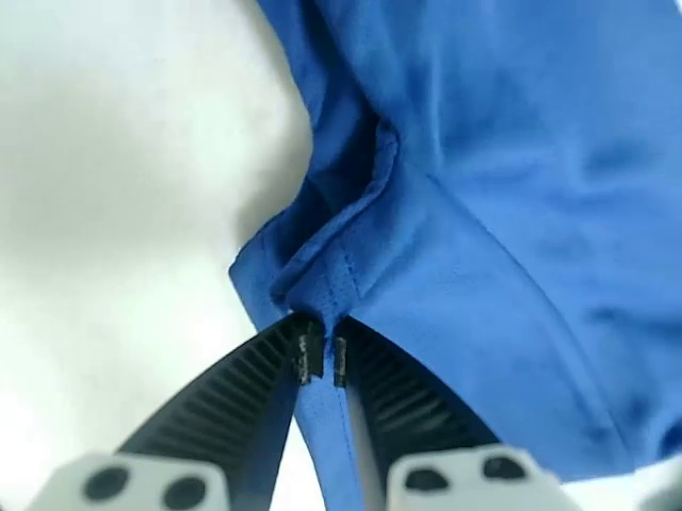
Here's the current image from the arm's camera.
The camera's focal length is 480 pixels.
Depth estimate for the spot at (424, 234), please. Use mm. 140 millimeters
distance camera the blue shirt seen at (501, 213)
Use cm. 14.2 centimeters
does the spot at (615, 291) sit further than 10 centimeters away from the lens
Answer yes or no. yes
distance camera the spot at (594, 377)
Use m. 0.165 meters
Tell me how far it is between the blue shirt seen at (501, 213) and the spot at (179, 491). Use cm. 11.0 centimeters
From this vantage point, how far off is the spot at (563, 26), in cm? 12.2 centimeters
